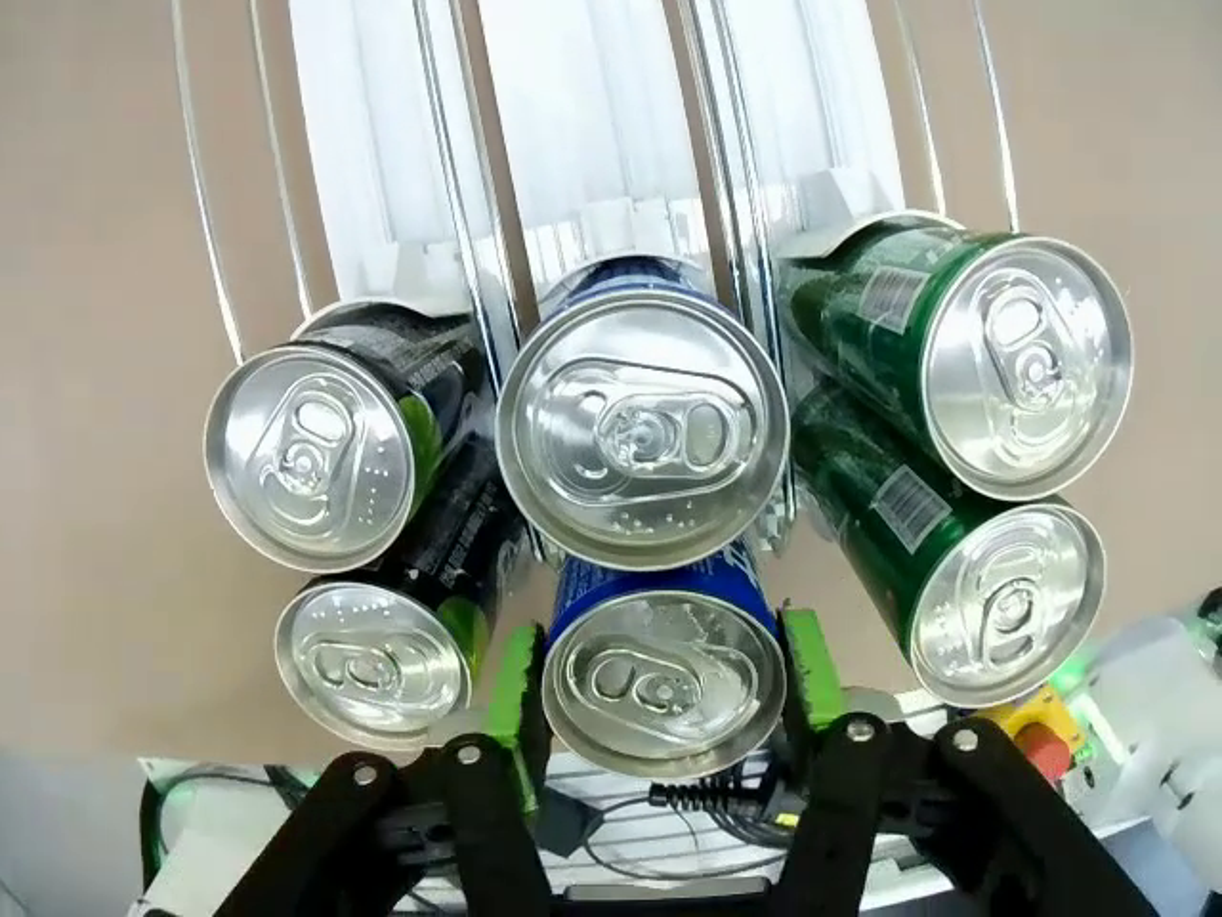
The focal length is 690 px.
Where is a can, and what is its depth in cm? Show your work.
Position in the image: (642, 415)
Opposite edges: (543, 325), (741, 532)
Size in the image = sqrt((741 - 543)^2 + (532 - 325)^2) = 286 px
Physical size ≈ 5.1 cm
Depth = focal length * physical size / size in the image = 690 * 5.1 / 286 = 12.3 cm
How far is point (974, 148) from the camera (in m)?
0.22
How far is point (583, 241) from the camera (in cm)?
23.5
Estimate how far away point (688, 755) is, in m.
0.14
